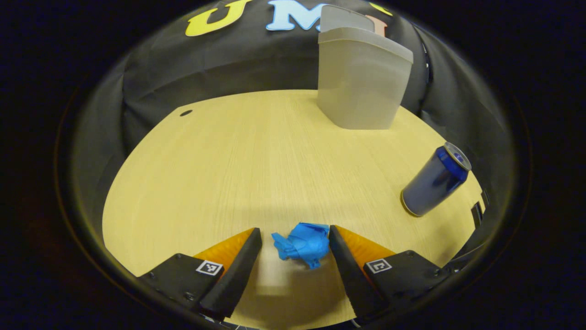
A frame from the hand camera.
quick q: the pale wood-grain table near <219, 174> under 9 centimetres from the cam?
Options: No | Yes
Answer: No
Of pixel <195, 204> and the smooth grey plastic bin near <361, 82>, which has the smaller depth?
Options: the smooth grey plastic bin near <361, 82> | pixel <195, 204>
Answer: pixel <195, 204>
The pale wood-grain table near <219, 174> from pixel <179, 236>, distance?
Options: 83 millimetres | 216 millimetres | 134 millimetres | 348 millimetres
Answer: 134 millimetres
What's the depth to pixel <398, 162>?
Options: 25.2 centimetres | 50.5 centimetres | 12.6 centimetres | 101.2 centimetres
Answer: 25.2 centimetres
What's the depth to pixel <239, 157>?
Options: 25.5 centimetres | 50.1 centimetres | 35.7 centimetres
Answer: 25.5 centimetres
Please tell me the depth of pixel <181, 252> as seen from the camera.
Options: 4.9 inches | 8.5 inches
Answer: 4.9 inches
